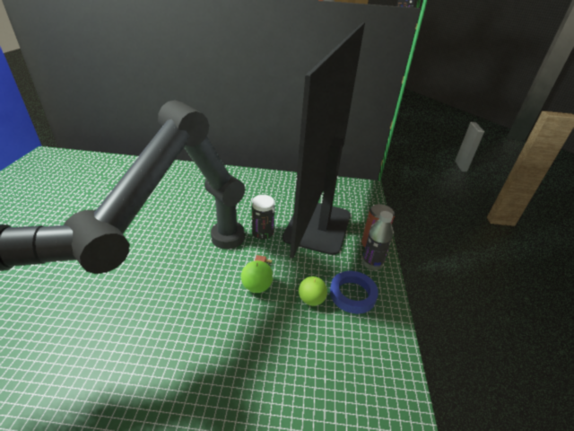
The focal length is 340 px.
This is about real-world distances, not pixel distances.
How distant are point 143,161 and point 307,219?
1.188ft

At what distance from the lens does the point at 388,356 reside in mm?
703

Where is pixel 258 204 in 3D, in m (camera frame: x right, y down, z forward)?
(-0.075, -0.030, 0.908)

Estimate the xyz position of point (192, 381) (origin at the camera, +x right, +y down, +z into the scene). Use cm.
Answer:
(-17.8, 31.2, 64.1)

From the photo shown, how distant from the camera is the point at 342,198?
115.8 cm

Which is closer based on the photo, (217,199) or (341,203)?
(217,199)

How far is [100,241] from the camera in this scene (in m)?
0.486

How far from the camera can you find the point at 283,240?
0.962 meters

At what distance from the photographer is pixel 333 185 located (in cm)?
90.1

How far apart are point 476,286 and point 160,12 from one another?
1880mm

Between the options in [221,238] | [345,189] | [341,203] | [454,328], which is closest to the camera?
[221,238]

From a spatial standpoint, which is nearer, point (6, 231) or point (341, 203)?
point (6, 231)

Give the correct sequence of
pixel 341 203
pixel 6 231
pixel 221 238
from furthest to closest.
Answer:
pixel 341 203, pixel 221 238, pixel 6 231

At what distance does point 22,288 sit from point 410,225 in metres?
1.978

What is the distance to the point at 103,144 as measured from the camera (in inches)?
56.10

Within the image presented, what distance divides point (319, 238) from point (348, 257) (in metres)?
0.098

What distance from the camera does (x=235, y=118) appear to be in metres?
1.299

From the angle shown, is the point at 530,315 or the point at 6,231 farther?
the point at 530,315

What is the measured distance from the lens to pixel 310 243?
952 mm

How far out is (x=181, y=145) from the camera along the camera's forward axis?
650 mm

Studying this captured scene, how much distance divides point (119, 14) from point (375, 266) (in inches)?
44.90

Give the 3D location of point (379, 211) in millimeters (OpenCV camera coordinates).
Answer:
(246, -11, 902)

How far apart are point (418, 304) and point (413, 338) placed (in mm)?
1021
